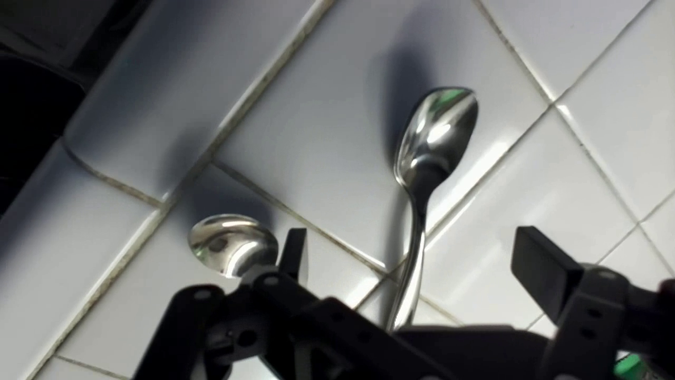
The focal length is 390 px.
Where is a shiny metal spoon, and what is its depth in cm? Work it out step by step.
Pixel: (233, 244)
Endpoints: (197, 257), (268, 230)
Size in pixels = sqrt((268 - 197)^2 + (257 - 230)^2) = 76 px
Physical size: about 2.8 cm
Depth = focal length * physical size / size in pixels = 390 * 2.8 / 76 = 14.4 cm
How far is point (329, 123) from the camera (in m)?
0.15
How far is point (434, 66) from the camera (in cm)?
15.6
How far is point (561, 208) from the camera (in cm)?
21.0
